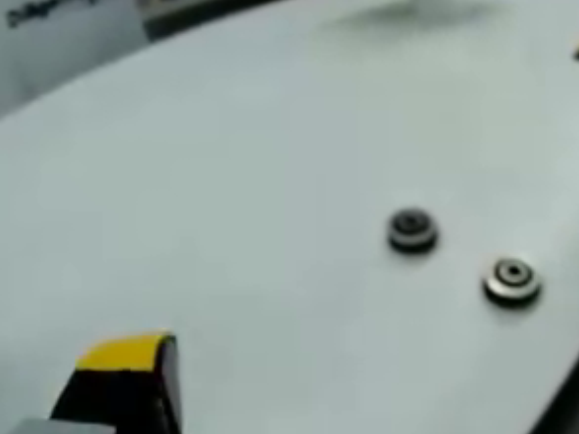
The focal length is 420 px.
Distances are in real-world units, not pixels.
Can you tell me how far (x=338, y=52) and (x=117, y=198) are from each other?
48.4cm

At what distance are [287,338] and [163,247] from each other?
6.87 inches

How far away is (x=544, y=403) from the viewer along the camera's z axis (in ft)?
0.69

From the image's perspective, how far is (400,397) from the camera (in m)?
0.25

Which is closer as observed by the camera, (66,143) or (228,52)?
(66,143)

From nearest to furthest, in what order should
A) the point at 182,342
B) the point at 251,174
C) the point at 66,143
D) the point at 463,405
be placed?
1. the point at 463,405
2. the point at 182,342
3. the point at 251,174
4. the point at 66,143

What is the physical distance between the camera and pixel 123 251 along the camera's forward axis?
0.42m

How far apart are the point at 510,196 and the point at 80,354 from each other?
42.3 centimetres

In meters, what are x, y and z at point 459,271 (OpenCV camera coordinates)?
(0.131, 0.046, 0.311)

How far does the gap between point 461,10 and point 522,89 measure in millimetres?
467

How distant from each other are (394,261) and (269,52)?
62.3cm

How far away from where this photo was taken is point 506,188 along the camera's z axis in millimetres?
365

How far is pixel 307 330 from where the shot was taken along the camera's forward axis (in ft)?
1.01

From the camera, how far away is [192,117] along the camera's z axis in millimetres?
638

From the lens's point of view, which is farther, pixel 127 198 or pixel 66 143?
pixel 66 143

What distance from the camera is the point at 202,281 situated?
0.37 metres

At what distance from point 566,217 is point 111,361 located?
0.36 m

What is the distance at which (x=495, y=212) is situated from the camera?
34.8 centimetres

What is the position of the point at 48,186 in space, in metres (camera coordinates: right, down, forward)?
(-0.374, -0.027, 0.569)

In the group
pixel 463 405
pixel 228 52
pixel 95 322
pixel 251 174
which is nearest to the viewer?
pixel 463 405

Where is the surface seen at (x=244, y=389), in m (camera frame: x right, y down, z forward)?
(-0.038, 0.122, 0.281)

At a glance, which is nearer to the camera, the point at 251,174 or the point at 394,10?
the point at 251,174

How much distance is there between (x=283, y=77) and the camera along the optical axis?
69.0cm
